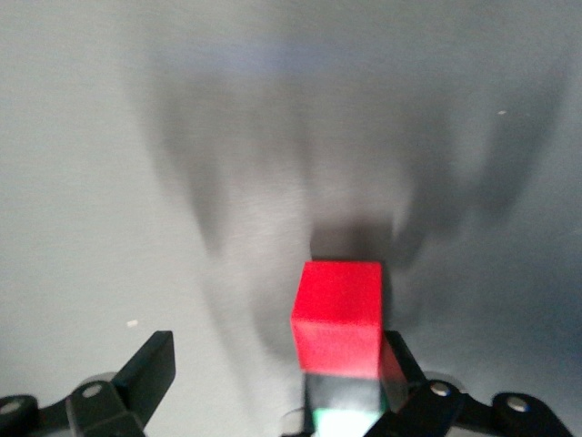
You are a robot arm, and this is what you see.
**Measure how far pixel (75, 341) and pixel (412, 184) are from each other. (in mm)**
~205 millimeters

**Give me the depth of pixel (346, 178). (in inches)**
About 5.7 inches from the camera.

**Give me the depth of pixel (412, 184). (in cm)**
Its depth is about 14.3 centimeters.

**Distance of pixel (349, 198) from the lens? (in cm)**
14.9 centimeters, roughly.

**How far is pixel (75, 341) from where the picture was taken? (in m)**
It's 0.204 meters away.

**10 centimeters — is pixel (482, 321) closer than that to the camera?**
no

